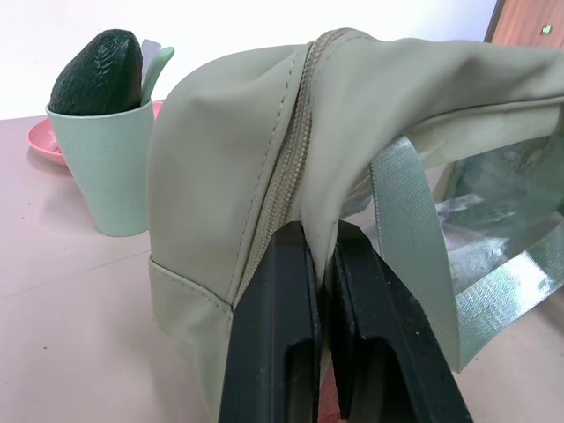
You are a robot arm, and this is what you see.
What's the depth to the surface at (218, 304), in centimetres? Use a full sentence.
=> The estimated depth of the surface at (218, 304) from the camera is 12.6cm.
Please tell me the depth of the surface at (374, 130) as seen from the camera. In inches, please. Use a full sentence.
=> From where the picture was taken, the surface at (374, 130) is about 3.4in away.
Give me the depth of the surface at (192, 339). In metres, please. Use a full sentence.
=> The surface at (192, 339) lies at roughly 0.139m from the camera.
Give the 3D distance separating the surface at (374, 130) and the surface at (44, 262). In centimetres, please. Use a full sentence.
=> A straight line from the surface at (374, 130) to the surface at (44, 262) would be 28.1cm long.
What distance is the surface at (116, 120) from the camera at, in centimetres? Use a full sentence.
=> The z-distance from the camera to the surface at (116, 120) is 23.6cm.
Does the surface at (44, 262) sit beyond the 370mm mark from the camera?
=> No.
